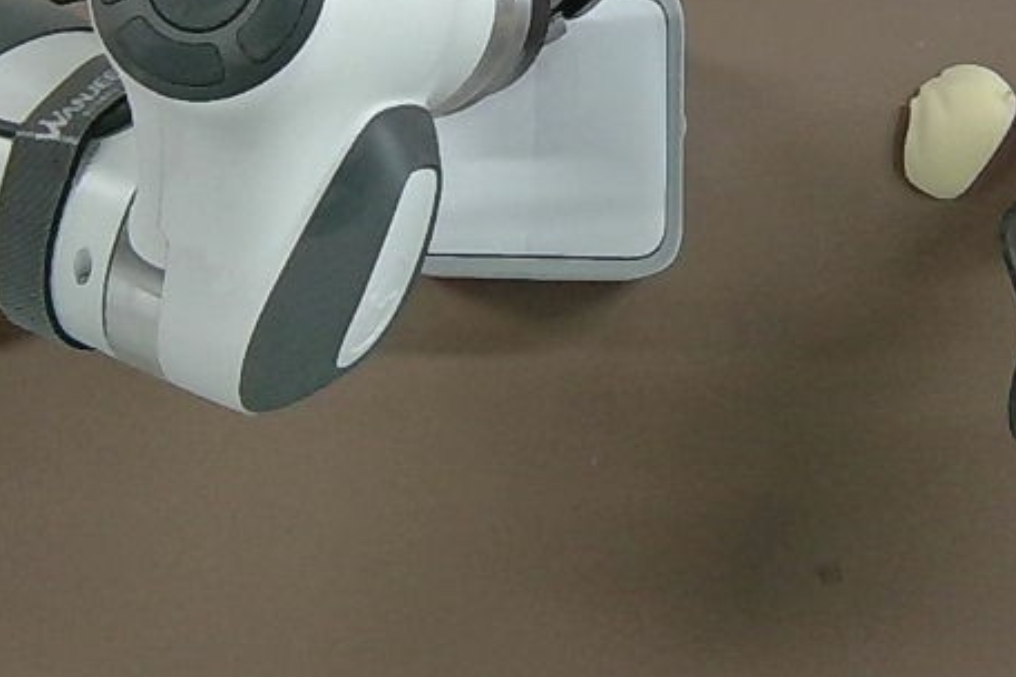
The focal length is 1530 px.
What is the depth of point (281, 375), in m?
0.472
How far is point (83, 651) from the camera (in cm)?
84.4
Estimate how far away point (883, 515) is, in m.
0.854
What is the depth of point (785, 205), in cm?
87.9
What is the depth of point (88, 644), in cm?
84.4
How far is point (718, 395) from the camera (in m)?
0.858
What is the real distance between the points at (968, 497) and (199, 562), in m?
0.431
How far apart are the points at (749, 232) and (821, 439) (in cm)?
12.3
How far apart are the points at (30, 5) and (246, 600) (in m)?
0.452
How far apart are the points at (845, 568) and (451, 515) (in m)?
0.222
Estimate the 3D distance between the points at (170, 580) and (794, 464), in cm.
35.4
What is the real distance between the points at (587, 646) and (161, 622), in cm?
23.6
